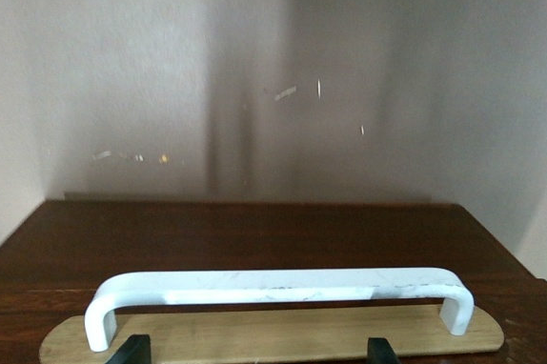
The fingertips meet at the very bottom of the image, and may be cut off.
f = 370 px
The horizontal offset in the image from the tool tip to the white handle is 0.002 meters to the right.
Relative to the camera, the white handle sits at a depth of 0.151 meters.
